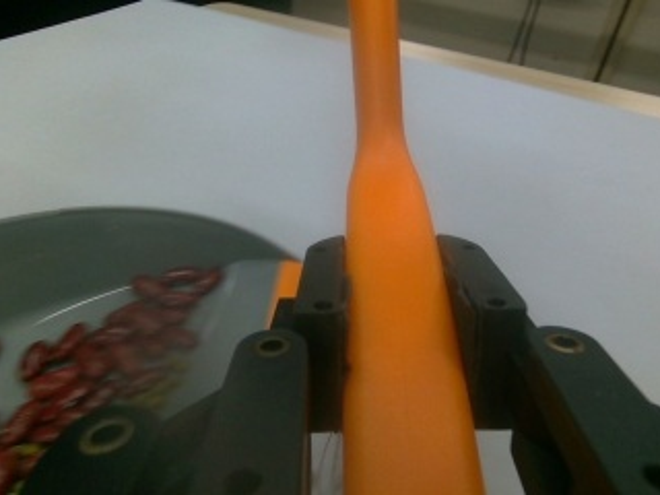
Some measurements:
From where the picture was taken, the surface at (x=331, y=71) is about 0.358 m away.
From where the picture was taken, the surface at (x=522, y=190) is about 0.238 m away.
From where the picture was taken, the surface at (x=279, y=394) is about 0.062 m away.
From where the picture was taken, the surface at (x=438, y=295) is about 0.092 m away.
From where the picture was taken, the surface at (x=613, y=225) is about 0.217 m away.
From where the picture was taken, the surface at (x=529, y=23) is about 1.207 m away.
